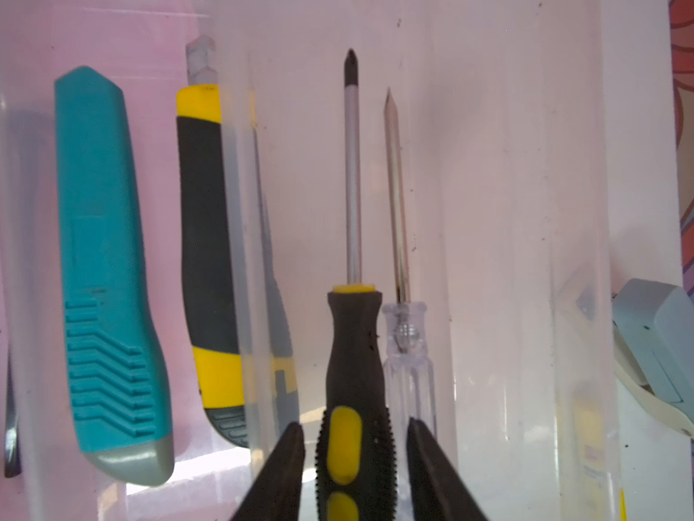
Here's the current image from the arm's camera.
**Question:** If the photo were flipped horizontally, which side would the box at [490, 71] be on, left or right?
A: left
B: right
**Answer:** A

**Question:** To get the box at [490, 71] out of the picture by the shortest sideways route, do I slide it left or right?
A: right
B: left
**Answer:** A

